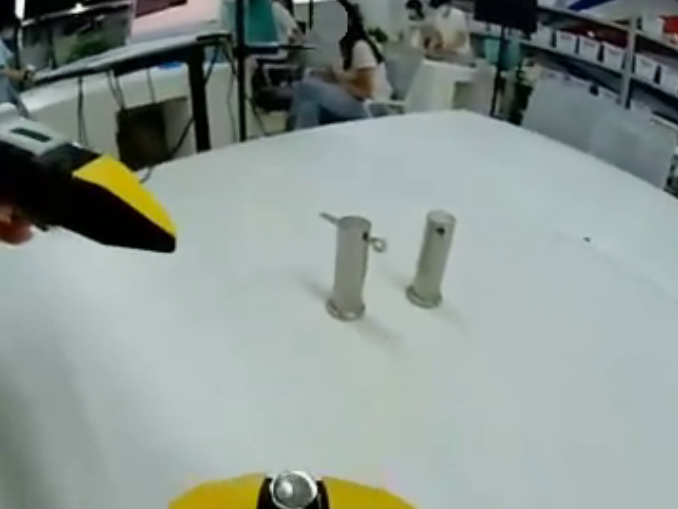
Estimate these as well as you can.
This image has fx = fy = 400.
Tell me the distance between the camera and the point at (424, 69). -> About 325.0 cm.
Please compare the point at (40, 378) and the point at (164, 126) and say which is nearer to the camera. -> The point at (40, 378).
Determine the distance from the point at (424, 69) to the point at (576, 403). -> About 355.9 cm.
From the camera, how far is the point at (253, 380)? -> About 20.8 cm.
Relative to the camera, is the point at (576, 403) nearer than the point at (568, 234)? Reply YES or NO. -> YES.
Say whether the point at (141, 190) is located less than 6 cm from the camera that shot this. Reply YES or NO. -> NO.
